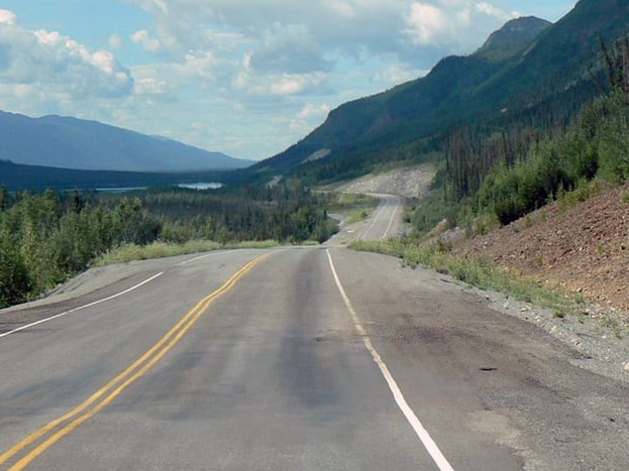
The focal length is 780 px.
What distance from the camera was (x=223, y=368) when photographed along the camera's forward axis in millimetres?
11718

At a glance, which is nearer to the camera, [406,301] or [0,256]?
[406,301]

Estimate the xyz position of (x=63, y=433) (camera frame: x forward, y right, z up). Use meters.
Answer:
(8.19, -2.60, -2.05)

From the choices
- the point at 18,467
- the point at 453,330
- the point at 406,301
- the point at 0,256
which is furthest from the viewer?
the point at 0,256

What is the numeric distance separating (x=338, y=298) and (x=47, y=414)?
12308 millimetres

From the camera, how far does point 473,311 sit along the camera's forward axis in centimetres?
1767

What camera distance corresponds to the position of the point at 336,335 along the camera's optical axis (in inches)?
580

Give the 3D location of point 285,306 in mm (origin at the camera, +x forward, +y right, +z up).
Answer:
(19499, -726, -1763)

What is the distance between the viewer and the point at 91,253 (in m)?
71.7

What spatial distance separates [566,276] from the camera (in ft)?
76.8

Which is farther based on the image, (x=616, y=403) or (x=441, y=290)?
(x=441, y=290)

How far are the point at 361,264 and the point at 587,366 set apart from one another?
20027 mm

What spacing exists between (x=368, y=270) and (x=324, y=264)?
4045mm

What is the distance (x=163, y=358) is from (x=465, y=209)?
5833cm

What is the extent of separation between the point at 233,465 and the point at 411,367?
16.4 ft

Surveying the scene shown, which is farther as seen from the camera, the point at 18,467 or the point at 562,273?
the point at 562,273

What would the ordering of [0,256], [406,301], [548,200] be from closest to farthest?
[406,301], [548,200], [0,256]

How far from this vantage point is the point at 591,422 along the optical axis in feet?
27.3

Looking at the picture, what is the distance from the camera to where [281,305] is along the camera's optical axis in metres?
19.7

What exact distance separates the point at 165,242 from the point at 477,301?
39877 millimetres

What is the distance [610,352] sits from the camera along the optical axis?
41.1ft

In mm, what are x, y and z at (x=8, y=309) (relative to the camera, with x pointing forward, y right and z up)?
(23198, -8926, -2157)

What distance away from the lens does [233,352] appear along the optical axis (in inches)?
517
